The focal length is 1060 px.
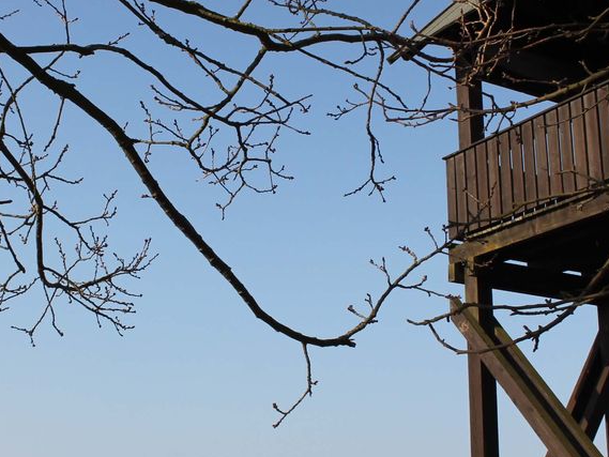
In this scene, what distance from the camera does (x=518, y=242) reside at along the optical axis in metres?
7.86

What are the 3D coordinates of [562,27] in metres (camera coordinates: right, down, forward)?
(0.92, -0.72, 3.87)

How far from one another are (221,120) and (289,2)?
0.60 metres

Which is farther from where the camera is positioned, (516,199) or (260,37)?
(516,199)

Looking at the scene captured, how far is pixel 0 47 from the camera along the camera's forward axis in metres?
3.94

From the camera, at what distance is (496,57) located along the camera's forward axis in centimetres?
350

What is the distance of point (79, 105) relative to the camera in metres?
3.93

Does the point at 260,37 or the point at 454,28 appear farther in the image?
the point at 454,28

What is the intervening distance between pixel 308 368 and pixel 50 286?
4.51 ft

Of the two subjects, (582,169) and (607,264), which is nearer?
(607,264)

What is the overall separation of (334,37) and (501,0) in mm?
846

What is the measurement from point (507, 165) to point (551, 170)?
1.68 ft

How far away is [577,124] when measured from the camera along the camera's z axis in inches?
299

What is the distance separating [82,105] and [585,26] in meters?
1.90

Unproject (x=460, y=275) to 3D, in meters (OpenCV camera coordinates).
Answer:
(1.22, 0.37, 8.44)

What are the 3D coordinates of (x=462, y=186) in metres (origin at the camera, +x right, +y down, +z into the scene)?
(1.25, -0.33, 8.54)

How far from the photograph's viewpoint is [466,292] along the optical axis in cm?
834

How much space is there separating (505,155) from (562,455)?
7.47 feet

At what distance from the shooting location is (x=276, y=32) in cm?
363

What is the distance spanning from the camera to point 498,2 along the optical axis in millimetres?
3633

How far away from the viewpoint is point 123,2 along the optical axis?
3862mm
